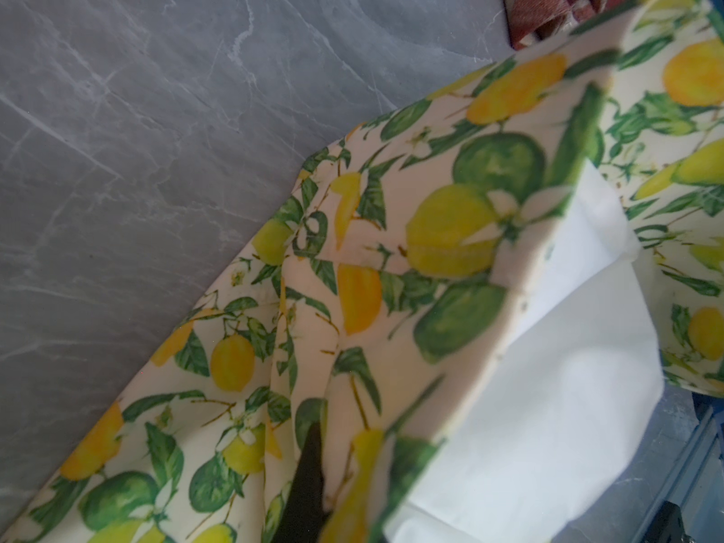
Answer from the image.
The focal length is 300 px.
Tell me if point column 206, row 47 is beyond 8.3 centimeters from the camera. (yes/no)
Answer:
Yes.
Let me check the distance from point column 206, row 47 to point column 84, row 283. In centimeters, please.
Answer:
12.0 centimeters.
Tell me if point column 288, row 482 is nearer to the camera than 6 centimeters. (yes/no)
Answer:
No.
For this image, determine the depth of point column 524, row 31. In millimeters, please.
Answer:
290 millimeters.
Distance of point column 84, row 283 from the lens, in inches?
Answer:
4.3 inches.
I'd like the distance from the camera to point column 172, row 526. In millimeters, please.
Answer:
105 millimeters.
